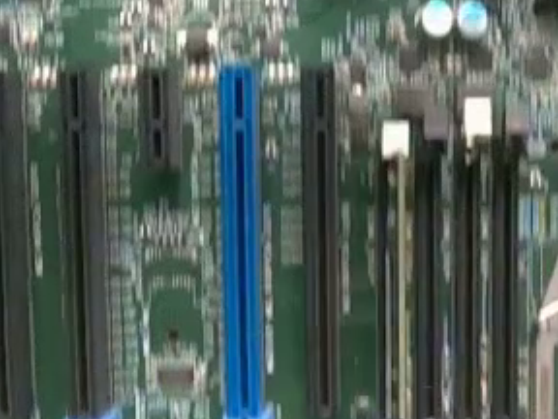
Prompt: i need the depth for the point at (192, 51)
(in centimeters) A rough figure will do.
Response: 20 centimeters

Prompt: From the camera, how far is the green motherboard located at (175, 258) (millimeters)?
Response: 208 millimeters

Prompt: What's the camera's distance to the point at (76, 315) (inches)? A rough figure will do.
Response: 8 inches

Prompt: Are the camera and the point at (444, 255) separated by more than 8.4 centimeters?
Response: yes

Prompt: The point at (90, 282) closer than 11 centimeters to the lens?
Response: no

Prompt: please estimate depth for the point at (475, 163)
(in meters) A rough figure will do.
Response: 0.20 meters

